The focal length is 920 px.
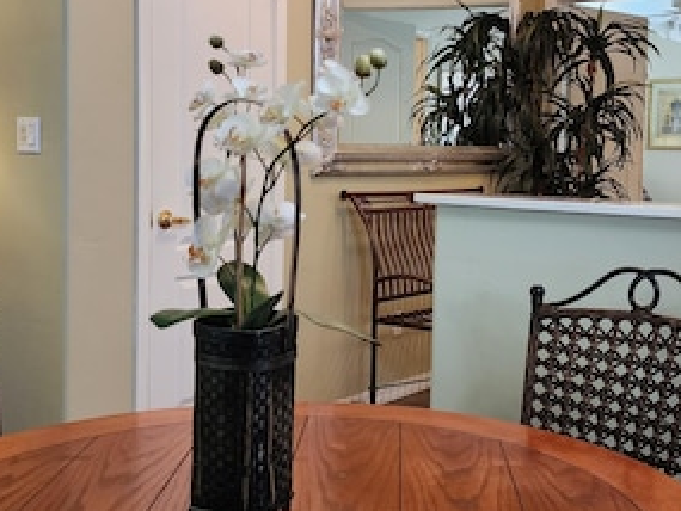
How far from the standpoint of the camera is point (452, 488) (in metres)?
1.24

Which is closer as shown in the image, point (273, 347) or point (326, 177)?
point (273, 347)

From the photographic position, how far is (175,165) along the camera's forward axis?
3.19 metres

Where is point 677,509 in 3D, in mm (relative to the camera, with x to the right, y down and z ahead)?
(431, 324, 1155)

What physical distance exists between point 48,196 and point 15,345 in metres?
0.51

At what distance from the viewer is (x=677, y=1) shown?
5843mm

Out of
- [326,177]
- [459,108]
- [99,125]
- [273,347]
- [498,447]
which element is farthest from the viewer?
[459,108]

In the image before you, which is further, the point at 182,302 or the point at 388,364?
the point at 388,364

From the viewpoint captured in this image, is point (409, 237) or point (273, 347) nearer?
point (273, 347)

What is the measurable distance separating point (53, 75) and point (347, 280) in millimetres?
1621

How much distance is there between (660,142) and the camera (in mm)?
8191

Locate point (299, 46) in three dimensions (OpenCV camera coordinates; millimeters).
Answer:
(-157, -837, 3675)

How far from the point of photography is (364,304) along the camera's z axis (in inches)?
163

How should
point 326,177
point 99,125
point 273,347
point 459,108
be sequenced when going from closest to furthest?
point 273,347, point 99,125, point 326,177, point 459,108

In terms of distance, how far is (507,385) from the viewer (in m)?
2.21

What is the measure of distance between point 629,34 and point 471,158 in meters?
1.16

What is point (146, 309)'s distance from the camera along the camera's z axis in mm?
3123

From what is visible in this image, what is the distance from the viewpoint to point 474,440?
1452 millimetres

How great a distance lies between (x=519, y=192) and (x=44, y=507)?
152 inches

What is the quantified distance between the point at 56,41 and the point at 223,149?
2.04m

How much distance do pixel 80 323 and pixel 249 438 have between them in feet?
6.53

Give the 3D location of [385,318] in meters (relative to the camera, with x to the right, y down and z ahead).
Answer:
(0.21, 0.28, 4.05)

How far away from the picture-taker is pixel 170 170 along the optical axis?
125 inches
